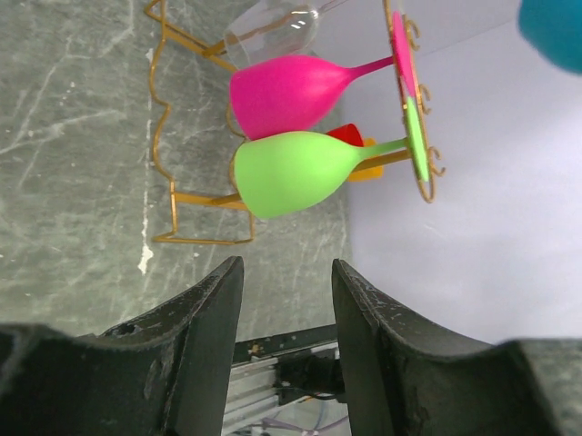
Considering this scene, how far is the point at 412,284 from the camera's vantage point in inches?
34.53

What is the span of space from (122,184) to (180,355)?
419mm

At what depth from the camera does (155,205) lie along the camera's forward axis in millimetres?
477

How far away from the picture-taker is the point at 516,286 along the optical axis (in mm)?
752

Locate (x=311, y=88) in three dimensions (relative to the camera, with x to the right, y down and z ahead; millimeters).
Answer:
(20, -124, 332)

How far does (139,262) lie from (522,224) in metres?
0.76

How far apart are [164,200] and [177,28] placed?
286mm

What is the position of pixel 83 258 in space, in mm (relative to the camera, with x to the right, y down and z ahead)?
(-229, 42, 391)

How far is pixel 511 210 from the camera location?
0.77 meters

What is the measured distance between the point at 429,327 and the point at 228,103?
61.5cm

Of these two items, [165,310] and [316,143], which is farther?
[316,143]

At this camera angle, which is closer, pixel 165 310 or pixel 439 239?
pixel 165 310

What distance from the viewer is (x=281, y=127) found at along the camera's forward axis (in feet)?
1.16

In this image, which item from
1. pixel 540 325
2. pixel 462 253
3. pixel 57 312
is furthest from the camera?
pixel 462 253

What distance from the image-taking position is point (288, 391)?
61.5 cm

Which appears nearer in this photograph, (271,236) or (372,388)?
(372,388)

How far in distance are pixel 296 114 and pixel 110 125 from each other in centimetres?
25.2

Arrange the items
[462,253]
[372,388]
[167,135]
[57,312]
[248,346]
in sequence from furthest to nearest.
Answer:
[462,253] > [248,346] > [167,135] > [57,312] > [372,388]

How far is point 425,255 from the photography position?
0.87 meters

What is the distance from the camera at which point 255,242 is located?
629mm

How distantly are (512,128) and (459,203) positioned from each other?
0.650ft

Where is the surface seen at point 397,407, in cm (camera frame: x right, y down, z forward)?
(2.0, 3.5, 6.7)

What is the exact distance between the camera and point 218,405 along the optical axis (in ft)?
0.36
